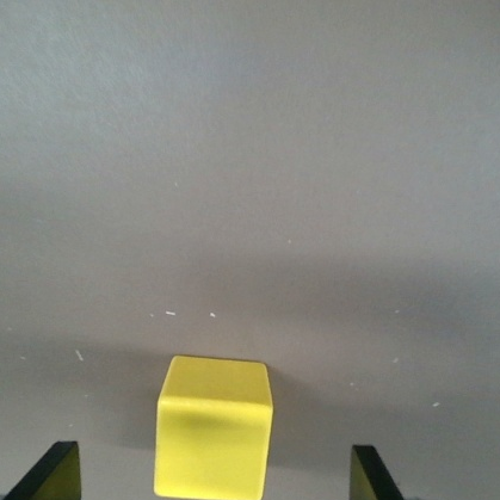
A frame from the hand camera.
Q: How far to the left or right of where the gripper is pointing is the block (cm)?
A: left: 0.5
Q: would 7 cm of forward travel leave the gripper short of the block
A: no
